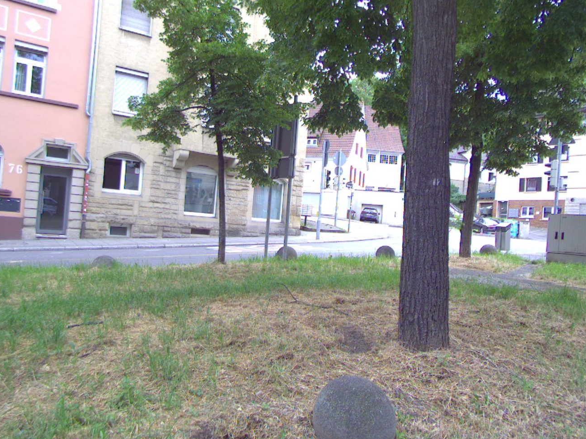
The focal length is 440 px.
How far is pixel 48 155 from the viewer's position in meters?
15.6

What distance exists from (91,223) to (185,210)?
3.95 meters

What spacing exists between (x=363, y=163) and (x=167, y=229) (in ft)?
131

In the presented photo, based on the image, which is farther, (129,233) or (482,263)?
(129,233)

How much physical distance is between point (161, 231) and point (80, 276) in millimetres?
11965

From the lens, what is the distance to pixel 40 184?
15513 millimetres

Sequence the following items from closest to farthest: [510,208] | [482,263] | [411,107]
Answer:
[411,107] < [482,263] < [510,208]

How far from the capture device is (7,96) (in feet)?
47.7

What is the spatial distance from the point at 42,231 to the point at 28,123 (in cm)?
375

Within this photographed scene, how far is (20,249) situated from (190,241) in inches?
222

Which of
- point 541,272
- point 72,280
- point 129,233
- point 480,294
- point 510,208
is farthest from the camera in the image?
point 510,208

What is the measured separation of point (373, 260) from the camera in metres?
9.76

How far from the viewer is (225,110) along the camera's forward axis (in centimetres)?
769

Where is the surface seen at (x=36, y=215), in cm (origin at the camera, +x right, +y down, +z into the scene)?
(-941, -12, 1547)

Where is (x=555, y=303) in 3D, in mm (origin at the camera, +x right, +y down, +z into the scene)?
(3460, 1067, 6249)

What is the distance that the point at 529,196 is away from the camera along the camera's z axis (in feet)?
169

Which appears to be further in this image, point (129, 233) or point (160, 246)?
point (129, 233)

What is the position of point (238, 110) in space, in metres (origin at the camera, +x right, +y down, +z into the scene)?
(-0.88, -1.68, 7.06)

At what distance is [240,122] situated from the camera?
23.8 ft

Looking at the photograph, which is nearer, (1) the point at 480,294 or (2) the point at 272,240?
(1) the point at 480,294

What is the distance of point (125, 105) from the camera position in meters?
7.61

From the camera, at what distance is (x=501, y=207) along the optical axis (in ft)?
179

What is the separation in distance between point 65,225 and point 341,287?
13196mm
